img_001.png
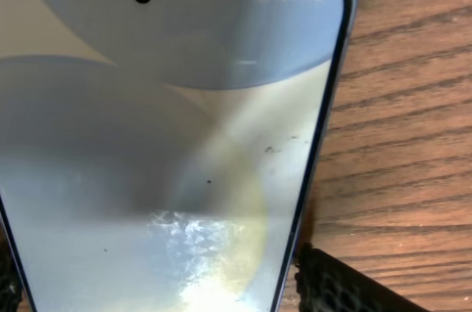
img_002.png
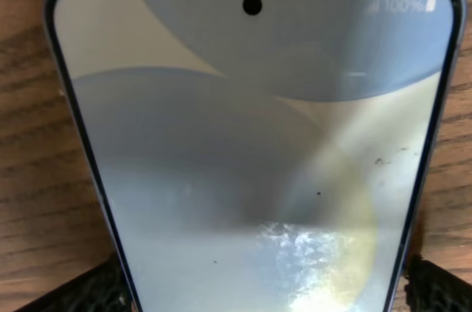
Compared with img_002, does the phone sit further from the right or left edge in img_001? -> right
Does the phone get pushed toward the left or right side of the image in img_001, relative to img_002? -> left
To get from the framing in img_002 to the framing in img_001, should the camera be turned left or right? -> right
